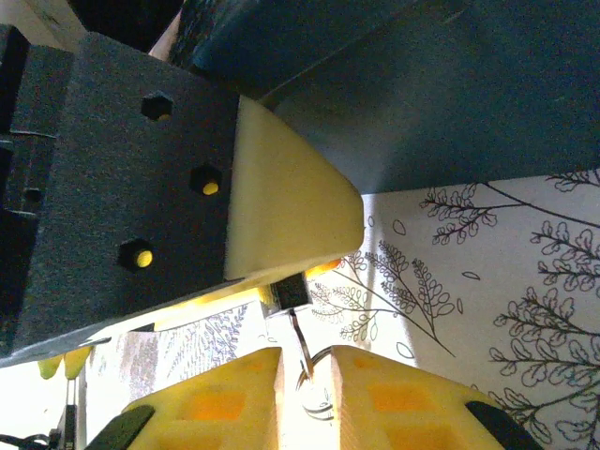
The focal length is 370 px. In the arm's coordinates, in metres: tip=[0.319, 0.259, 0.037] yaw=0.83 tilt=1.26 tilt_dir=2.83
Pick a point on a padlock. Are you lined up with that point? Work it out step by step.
Padlock: pixel (289, 295)
Where the gripper would land if lowered straight down: (307, 364)
Error right in the picture ~ 0.011 m, ignoring height (the point only appears left of the landing spot because of the viewpoint)
Error up in the picture ~ 0.012 m
Picture right, in the arm's axes = (cos(yaw), sin(yaw)) = (cos(0.83), sin(0.83)) = (0.675, 0.738)
Picture up, in the arm's axes = (-sin(yaw), cos(yaw)) = (-0.738, 0.675)
Move = error right * picture right + error up * picture up = 0.011 * (0.675, 0.738) + 0.012 * (-0.738, 0.675) = (-0.001, 0.016) m
Target = tip + move = (0.319, 0.259) + (-0.001, 0.016) = (0.318, 0.275) m
Distance to move = sqrt((-0.001)**2 + 0.016**2) = 0.016 m
Lined up (within 0.02 m)? 0.016 < 0.02, so yes
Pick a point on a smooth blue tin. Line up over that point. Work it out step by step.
Smooth blue tin: pixel (450, 94)
Where the gripper would land if lowered straight down: (307, 364)
Error right in the picture ~ 0.060 m
Error up in the picture ~ 0.035 m
Picture right, in the arm's axes = (cos(yaw), sin(yaw)) = (cos(0.83), sin(0.83)) = (0.675, 0.738)
Picture up, in the arm's axes = (-sin(yaw), cos(yaw)) = (-0.738, 0.675)
Move = error right * picture right + error up * picture up = 0.060 * (0.675, 0.738) + 0.035 * (-0.738, 0.675) = (0.015, 0.068) m
Target = tip + move = (0.319, 0.259) + (0.015, 0.068) = (0.334, 0.327) m
Distance to move = sqrt(0.015**2 + 0.068**2) = 0.070 m
Lined up before the move (within 0.02 m)? 0.070 >= 0.02, so no
